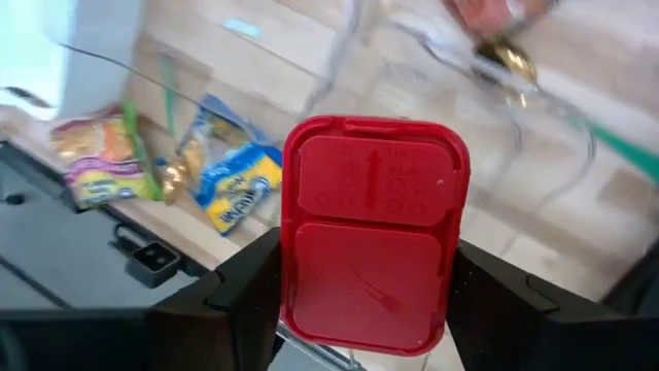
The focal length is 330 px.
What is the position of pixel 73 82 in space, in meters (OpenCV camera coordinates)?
(-0.257, -0.104, 0.332)

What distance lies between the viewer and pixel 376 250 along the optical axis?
89 mm

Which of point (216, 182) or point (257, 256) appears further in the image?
point (216, 182)

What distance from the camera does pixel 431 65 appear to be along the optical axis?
300 millimetres

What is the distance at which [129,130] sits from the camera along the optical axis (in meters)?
0.38

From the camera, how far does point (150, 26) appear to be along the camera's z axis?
0.37 metres

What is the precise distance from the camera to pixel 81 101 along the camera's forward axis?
35.1cm

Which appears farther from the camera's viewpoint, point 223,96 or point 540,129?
point 223,96

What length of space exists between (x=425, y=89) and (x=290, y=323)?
26.6 cm

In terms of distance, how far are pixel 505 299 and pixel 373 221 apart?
0.04 m

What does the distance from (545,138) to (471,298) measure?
267 millimetres

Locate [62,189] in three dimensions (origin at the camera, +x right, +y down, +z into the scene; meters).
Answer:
(-0.379, 0.003, 0.469)

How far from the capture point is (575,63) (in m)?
0.27

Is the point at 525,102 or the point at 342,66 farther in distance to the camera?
the point at 342,66

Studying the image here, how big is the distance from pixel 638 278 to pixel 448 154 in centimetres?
31.6

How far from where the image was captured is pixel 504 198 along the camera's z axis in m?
0.31

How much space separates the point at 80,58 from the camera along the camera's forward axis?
0.33 metres

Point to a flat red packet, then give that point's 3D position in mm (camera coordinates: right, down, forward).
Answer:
(372,232), at (11, 12, 88)
